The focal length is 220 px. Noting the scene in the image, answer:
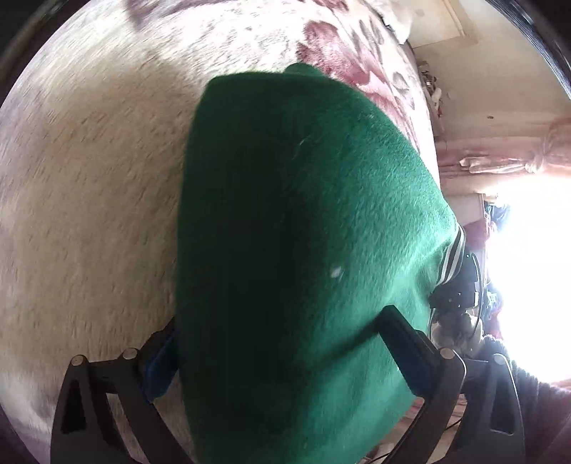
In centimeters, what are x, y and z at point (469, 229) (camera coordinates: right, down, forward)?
(113.7, -8.4, 100.8)

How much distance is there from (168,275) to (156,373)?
0.208ft

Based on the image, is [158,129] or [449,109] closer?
[158,129]

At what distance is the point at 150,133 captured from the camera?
0.328 ft

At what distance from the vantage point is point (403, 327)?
0.274 feet

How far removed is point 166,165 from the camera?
4.32 inches

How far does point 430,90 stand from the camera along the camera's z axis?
3.068ft

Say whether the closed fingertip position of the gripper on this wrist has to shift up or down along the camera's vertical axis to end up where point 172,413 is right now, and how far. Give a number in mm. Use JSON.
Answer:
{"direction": "down", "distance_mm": 84}

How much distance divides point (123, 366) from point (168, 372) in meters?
0.022

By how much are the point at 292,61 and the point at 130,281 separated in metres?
0.250

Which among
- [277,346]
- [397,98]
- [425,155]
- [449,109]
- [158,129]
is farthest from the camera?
[449,109]

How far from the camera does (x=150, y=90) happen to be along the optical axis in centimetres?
9.4

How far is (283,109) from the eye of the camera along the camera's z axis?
0.238 feet

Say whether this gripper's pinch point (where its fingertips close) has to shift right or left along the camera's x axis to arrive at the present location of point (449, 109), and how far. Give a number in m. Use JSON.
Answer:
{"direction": "right", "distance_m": 1.343}

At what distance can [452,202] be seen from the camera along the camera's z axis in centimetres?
121.7

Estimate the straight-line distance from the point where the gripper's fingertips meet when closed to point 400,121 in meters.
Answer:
0.508

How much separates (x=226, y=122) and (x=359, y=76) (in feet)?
1.166

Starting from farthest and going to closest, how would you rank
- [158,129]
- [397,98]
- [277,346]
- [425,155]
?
[425,155] → [397,98] → [158,129] → [277,346]

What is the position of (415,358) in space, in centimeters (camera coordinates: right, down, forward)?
(5.2, 4.6, 6.7)

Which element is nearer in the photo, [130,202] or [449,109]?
[130,202]

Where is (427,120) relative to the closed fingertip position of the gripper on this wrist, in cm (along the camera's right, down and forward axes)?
(59.3, -55.0, 54.4)

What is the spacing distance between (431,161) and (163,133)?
79.0cm

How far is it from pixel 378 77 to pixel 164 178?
1.614ft

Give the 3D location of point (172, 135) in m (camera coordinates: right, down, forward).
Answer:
(-0.071, -0.066, 0.110)

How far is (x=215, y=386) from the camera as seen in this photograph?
75 mm

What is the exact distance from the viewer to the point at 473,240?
97.7 cm

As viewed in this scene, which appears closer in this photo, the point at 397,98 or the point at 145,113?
the point at 145,113
